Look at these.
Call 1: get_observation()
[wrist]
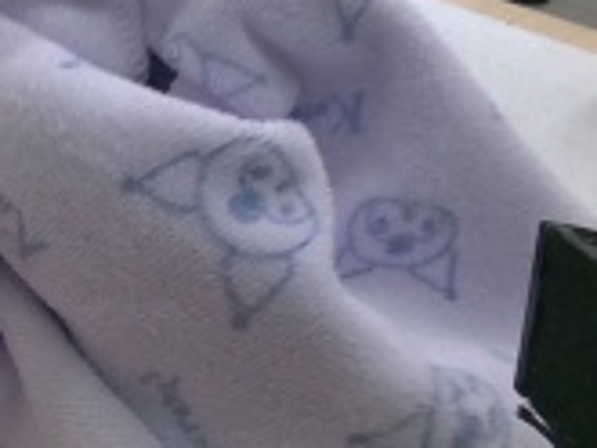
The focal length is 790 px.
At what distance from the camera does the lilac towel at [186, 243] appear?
0.125 m

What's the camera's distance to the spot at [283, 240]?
0.127 m

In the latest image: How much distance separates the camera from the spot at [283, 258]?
0.126 m

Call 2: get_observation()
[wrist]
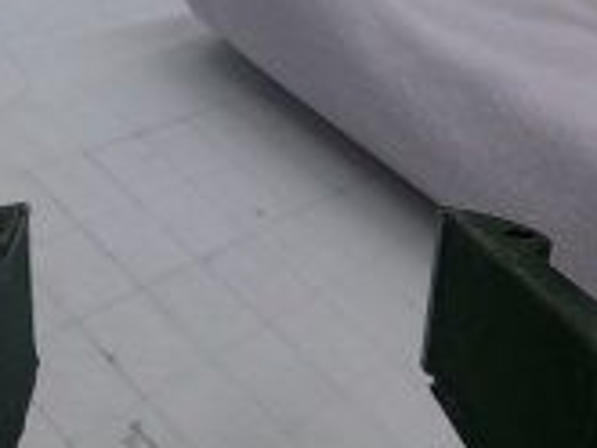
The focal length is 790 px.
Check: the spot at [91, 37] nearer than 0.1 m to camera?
No

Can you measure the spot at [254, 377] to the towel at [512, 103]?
0.105 m

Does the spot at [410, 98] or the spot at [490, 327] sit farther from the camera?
The spot at [410, 98]

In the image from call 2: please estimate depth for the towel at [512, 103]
0.222 m

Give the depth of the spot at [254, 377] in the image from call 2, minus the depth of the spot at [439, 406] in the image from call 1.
0.038 m

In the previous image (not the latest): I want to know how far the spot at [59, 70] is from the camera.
0.132 m

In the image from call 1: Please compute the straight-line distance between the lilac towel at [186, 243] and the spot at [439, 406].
0.050 m

